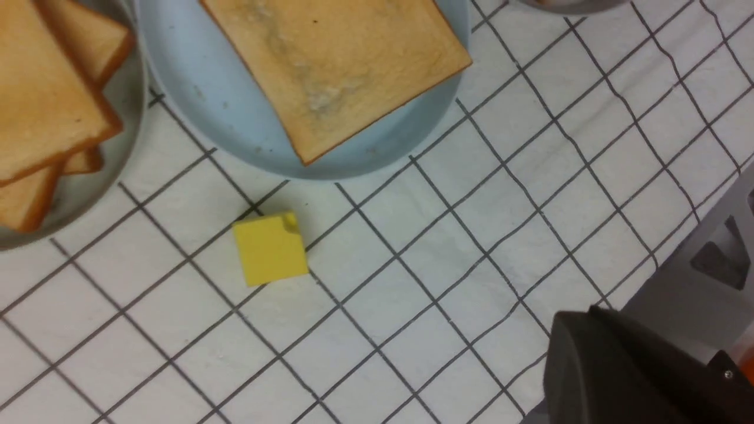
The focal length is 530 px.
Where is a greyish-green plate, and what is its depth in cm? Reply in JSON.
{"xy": [96, 184], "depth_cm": 29.9}
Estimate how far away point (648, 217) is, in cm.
38.4
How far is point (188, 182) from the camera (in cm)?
31.4
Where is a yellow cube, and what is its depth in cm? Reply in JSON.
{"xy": [270, 248], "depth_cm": 29.4}
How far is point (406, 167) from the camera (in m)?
0.343
